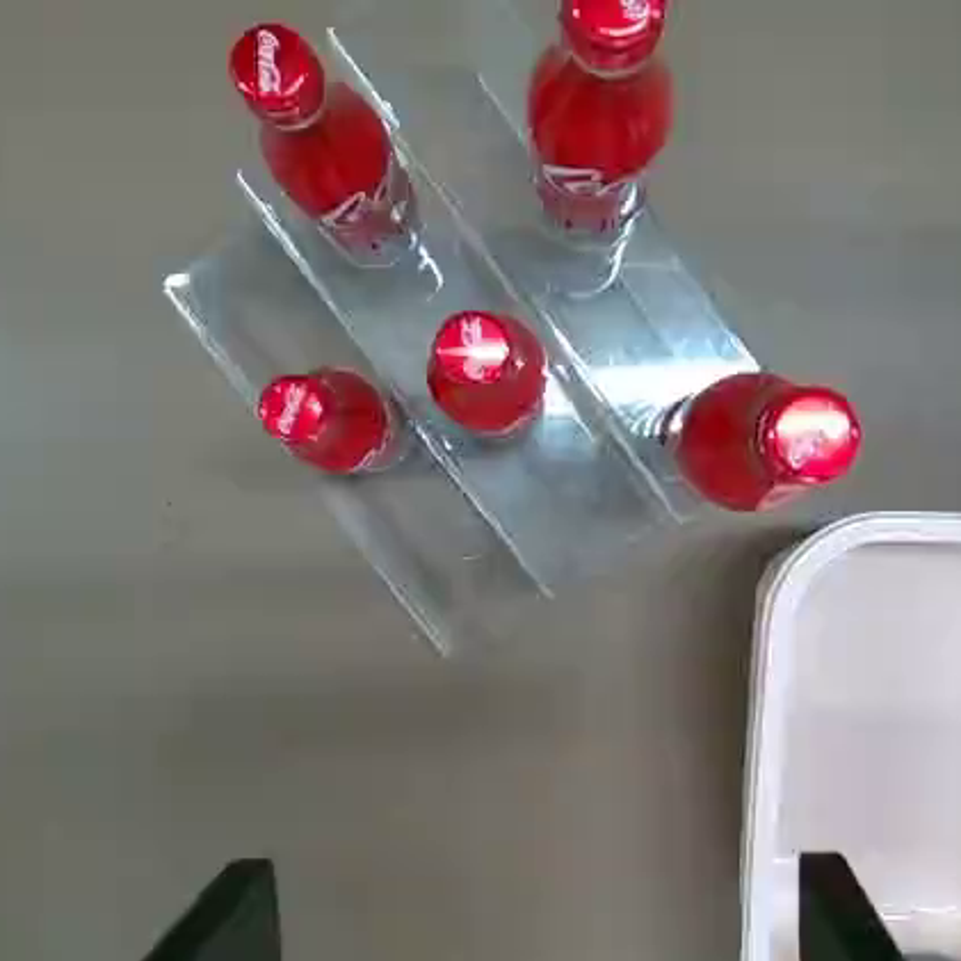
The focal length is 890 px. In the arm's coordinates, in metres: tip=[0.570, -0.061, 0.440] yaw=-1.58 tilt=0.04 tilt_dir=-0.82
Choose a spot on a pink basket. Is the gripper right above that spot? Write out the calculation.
Pink basket: pixel (765, 754)
Going straight down, the gripper lands at: (565, 576)
Offset right in the picture ≈ 0.104 m
Offset up in the picture ≈ -0.076 m
Picture right, in the arm's axes = (cos(yaw), sin(yaw)) = (cos(-1.58), sin(-1.58)) = (-0.009, -1.000)
Picture up, in the arm's axes = (-sin(yaw), cos(yaw)) = (1.000, -0.009)
Move = offset right * picture right + offset up * picture up = 0.104 * (-0.009, -1.000) + (-0.076) * (1.000, -0.009) = (-0.077, -0.103) m
Goal = tip + move = (0.570, -0.061) + (-0.077, -0.103) = (0.493, -0.164) m
Distance to move = sqrt((-0.077)^2 + (-0.103)^2) = 0.129 m
Lined up (within 0.02 m)? 0.129 >= 0.02, so no
